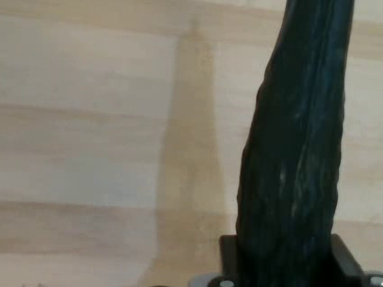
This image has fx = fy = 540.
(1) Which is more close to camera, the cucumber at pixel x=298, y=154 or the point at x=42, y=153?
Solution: The closer one is the cucumber at pixel x=298, y=154.
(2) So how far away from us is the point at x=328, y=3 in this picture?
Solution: That's 15.5 centimeters.
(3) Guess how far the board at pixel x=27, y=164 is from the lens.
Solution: Its depth is about 26.6 centimeters.
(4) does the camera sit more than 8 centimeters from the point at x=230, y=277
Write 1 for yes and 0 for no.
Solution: 1
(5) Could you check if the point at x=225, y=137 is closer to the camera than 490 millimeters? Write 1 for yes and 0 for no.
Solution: 1
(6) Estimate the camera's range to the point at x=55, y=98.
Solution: Depth: 28.1 centimeters.
